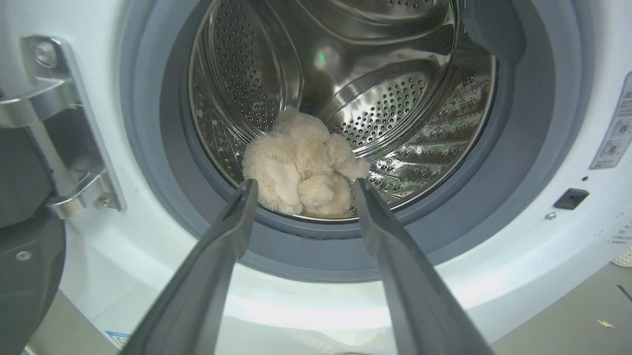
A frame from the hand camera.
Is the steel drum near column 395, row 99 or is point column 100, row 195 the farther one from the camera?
The steel drum near column 395, row 99 is the more distant one.
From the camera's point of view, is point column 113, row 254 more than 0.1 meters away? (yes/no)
yes
